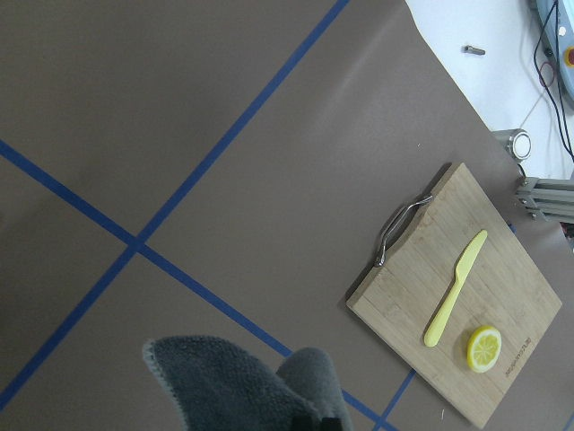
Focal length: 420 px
the surface at (416, 335) depth estimate	54.5 cm
depth order the surface at (352, 192) vs the surface at (181, 302) - farther	the surface at (352, 192)
the surface at (26, 316) observed depth	37.1 cm
the surface at (294, 46) distance to camera	44.4 cm
camera depth of the surface at (142, 113)	39.0 cm
depth of the surface at (312, 252)	48.4 cm
